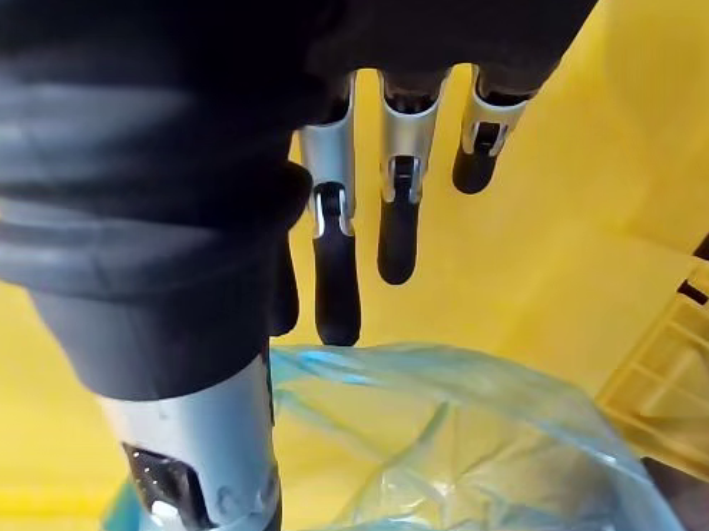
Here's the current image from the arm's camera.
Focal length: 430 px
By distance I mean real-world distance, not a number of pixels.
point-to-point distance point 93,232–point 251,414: 3.5 cm
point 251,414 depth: 6.6 cm
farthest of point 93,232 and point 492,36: point 492,36
